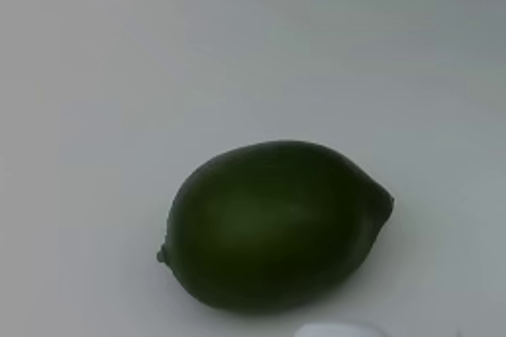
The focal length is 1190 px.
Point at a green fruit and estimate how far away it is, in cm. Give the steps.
Position in the image: (275, 220)
Endpoints: (187, 181), (352, 274)
Span in the image = √((352 - 187)² + (274 - 181)²) = 189 px
Real span ≈ 6.7 cm
Depth = focal length · real span / span in the image = 1190 · 6.7 / 189 = 42.2 cm
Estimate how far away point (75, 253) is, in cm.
44.6
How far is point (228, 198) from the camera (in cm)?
40.5
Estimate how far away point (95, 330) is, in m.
0.427
